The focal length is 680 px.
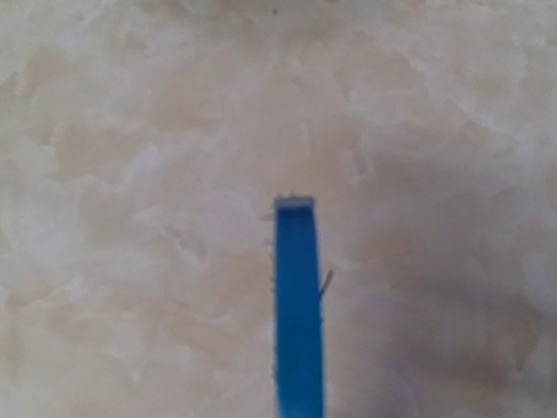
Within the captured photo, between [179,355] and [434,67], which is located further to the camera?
[434,67]

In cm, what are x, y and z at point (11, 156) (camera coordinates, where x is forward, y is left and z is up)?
(26.1, 10.5, 2.1)

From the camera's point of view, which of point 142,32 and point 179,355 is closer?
point 179,355

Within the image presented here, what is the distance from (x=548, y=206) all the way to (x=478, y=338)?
0.182 ft

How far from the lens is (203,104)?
0.858ft

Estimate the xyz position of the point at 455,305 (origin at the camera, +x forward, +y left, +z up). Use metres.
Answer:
(0.227, -0.060, -0.033)

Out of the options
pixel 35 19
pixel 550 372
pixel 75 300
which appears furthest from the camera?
pixel 35 19

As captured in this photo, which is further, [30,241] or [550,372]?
[30,241]

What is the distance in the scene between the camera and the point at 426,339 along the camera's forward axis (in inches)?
8.80

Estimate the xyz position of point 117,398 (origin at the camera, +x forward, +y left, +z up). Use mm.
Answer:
(224, 55, -64)

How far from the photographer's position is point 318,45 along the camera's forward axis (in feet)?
0.875

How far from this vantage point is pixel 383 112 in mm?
254

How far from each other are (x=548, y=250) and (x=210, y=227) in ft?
0.394

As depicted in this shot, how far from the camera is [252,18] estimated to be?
0.274m

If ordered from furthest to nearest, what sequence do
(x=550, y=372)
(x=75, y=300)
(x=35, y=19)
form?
(x=35, y=19) → (x=75, y=300) → (x=550, y=372)

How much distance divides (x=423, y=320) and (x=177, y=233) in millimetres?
91

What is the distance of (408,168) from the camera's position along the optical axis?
0.246m

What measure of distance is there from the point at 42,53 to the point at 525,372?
226mm

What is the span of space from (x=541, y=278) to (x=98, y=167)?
0.547ft

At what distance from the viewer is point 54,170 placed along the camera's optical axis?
257 mm

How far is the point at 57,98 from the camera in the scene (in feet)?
0.879

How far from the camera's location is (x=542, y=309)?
224 millimetres

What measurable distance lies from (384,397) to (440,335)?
0.092 ft
